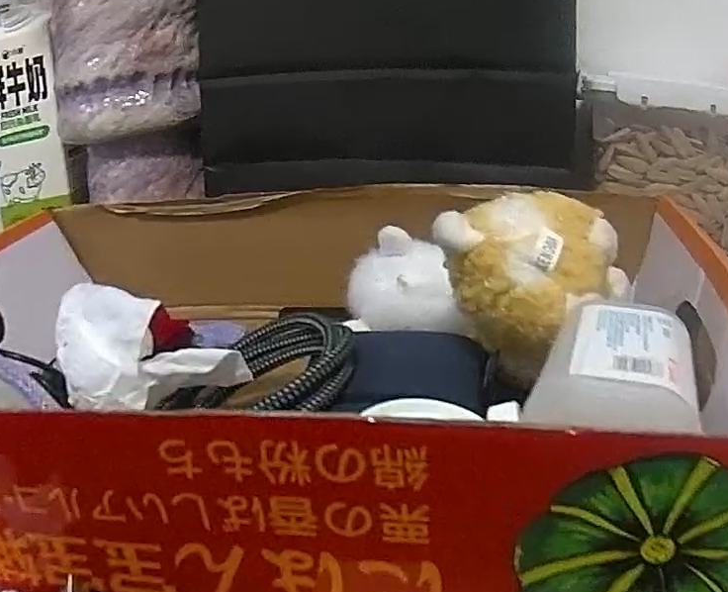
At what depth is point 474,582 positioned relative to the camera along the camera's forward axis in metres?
0.156

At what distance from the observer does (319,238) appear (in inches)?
14.99

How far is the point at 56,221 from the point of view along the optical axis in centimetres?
40.2

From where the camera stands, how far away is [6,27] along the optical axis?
1.852 ft

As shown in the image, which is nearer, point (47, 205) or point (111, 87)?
point (111, 87)

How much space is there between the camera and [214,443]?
154mm

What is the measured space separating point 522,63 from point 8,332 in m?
0.334

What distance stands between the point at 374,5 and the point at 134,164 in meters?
0.220

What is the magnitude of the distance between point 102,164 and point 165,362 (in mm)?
356

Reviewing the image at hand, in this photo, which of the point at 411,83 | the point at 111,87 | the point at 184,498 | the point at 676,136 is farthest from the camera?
the point at 111,87

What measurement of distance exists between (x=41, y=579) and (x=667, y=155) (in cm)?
42.1

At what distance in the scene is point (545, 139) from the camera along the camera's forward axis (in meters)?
0.458

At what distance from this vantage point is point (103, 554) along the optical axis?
0.575 ft

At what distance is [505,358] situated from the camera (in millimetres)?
257

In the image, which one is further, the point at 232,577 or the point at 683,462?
the point at 232,577

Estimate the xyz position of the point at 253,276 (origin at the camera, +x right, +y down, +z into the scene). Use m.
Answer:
(-0.059, -0.012, 0.396)

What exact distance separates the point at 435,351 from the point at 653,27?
392mm

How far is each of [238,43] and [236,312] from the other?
0.703 ft

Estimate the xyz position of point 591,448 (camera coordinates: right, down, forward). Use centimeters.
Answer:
(4.5, 2.9, 13.8)

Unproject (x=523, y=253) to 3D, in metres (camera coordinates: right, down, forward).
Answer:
(0.050, -0.014, 0.232)

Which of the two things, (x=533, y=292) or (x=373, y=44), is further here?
(x=373, y=44)

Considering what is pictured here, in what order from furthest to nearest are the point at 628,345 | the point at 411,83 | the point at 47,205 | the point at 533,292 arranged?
1. the point at 47,205
2. the point at 411,83
3. the point at 533,292
4. the point at 628,345

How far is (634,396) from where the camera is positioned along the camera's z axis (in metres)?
0.160
